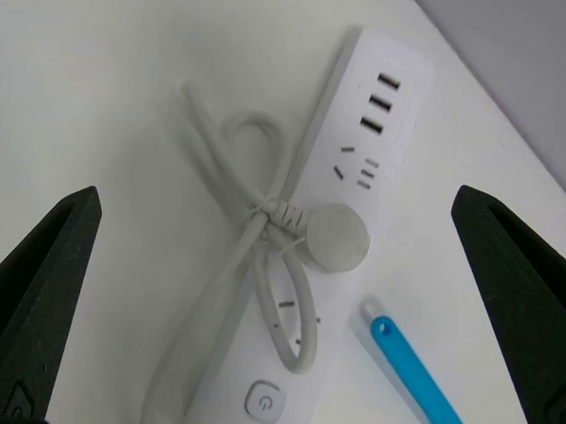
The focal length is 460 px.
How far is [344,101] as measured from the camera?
247 millimetres

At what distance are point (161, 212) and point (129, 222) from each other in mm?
17

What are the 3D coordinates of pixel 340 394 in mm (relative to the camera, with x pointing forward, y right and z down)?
(248, 30, 98)

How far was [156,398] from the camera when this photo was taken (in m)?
0.22

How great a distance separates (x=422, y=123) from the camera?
11.67 inches

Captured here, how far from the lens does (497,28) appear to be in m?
0.29

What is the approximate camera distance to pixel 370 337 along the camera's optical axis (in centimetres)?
25.9

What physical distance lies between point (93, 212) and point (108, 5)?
0.633 feet

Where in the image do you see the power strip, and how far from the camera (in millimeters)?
[307,260], 244 millimeters

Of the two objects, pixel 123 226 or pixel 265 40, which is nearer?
pixel 123 226

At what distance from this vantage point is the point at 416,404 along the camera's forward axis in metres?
0.26

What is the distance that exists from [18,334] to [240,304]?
6.93 inches

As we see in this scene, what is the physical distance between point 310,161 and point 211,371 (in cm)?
12.0

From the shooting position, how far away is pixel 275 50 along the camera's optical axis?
0.907ft

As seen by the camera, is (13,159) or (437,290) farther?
(437,290)

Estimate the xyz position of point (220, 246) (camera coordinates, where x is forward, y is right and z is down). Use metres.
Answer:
(0.246, -0.034, 0.019)

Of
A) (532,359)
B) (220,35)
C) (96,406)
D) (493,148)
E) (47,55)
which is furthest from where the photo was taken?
(493,148)

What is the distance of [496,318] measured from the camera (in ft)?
0.33
